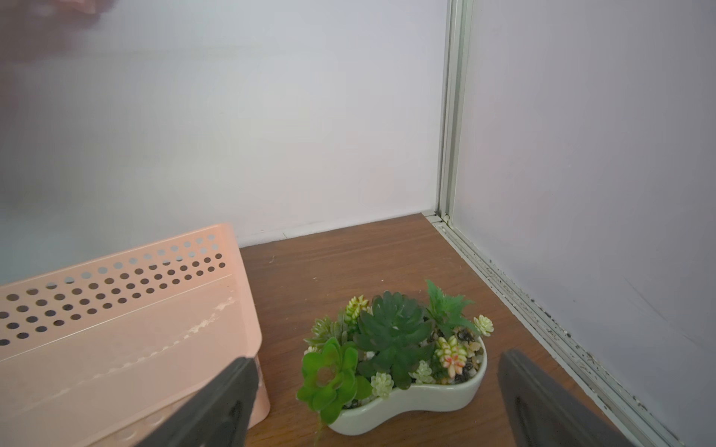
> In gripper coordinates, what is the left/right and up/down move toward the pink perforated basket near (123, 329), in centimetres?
31.9 centimetres left, then 17.5 centimetres down
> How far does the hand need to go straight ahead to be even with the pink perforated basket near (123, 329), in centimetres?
Approx. 17.1 centimetres
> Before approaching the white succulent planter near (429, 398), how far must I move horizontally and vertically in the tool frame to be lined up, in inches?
2.0 inches right, then 4.7 inches down
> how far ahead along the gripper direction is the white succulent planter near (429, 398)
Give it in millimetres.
Approx. 61 millimetres
